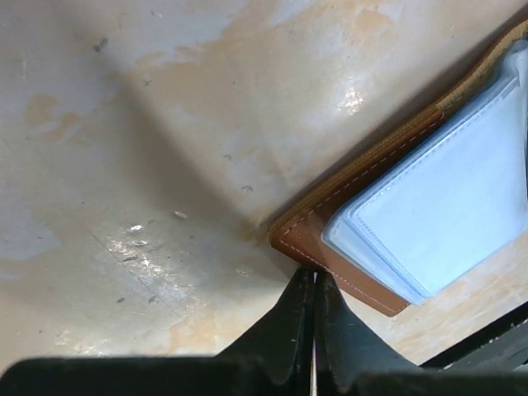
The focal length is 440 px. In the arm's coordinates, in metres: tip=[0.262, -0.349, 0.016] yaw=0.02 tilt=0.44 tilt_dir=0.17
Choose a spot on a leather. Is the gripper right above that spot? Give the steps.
Leather: pixel (297, 227)
Where the gripper would land: (308, 276)
Error right in the picture ≈ -0.005 m
Error up in the picture ≈ 0.031 m
Picture right, in the arm's axes = (cos(yaw), sin(yaw)) = (cos(0.02), sin(0.02)) = (1.000, 0.020)
Picture up, in the arm's axes = (-sin(yaw), cos(yaw)) = (-0.020, 1.000)
Move = error right × picture right + error up × picture up = -0.005 × (1.000, 0.020) + 0.031 × (-0.020, 1.000) = (-0.006, 0.031) m
New position = tip + move = (0.262, -0.349) + (-0.006, 0.031) = (0.256, -0.318) m
Length of the move = √((-0.006)² + 0.031²) = 0.032 m
Lined up (within 0.02 m)? 0.032 ≥ 0.02, so no
